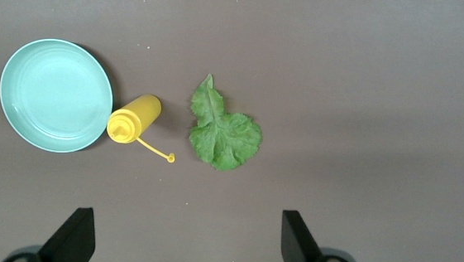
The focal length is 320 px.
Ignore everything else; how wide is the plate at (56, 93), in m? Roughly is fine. 0.20 m
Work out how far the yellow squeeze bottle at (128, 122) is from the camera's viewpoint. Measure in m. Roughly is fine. 0.42 m
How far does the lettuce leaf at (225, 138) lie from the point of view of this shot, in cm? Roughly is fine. 56 cm
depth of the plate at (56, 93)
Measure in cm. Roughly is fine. 57 cm
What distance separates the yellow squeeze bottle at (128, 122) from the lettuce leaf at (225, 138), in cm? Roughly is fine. 20 cm
